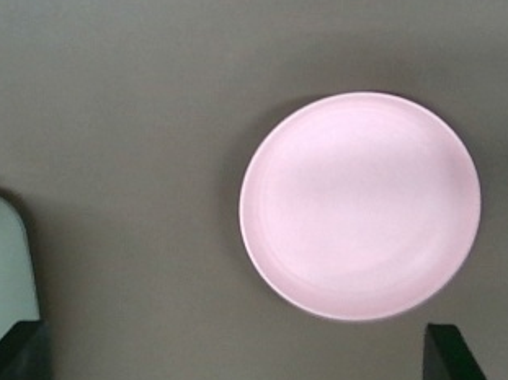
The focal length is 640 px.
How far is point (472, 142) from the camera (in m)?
0.54
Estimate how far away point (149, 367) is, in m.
0.57
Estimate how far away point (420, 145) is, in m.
0.53
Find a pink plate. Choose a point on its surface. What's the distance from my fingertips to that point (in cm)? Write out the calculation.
Where the fingertips would meet: at (236, 361), depth ≈ 16.4 cm
Pink plate: at (360, 206), depth ≈ 54.2 cm
Forward = object depth - fingertip depth = 54.2 - 16.4 = 37.8 cm
Right of the fingertips ≈ 8.2 cm
Down from the fingertips ≈ 0.9 cm
Distance = √(forward² + right² + down²) = √(37.8² + 8.2² + 0.9²) = 38.7 cm
